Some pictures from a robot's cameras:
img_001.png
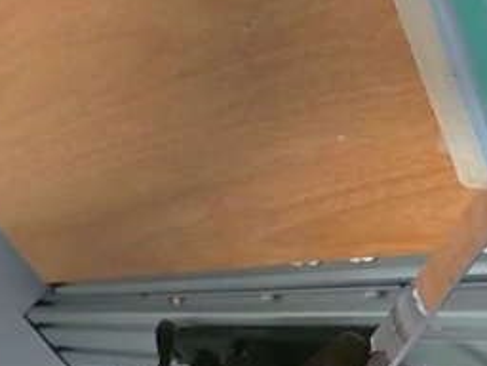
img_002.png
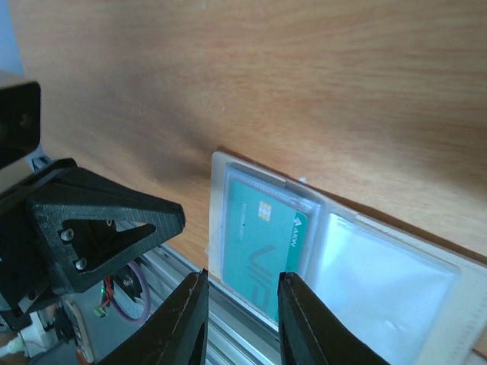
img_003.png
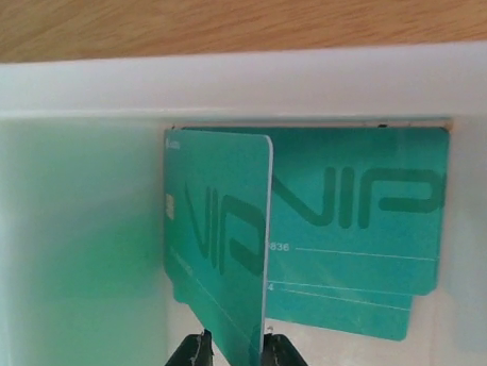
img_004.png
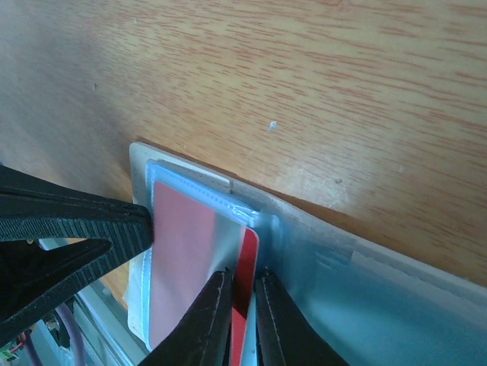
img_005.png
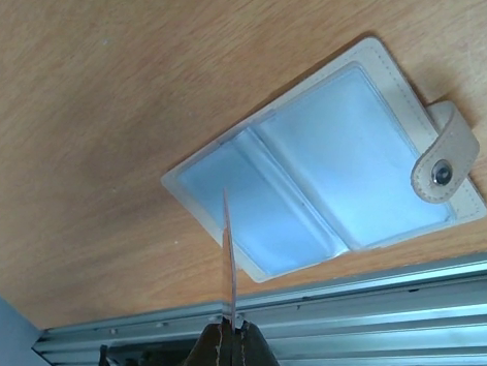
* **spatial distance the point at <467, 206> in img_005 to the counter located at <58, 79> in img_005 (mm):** 243
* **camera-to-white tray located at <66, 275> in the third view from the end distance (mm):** 103
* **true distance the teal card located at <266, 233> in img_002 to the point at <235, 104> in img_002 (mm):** 79
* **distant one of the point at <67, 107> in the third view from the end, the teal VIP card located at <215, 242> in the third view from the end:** teal VIP card located at <215, 242> in the third view from the end
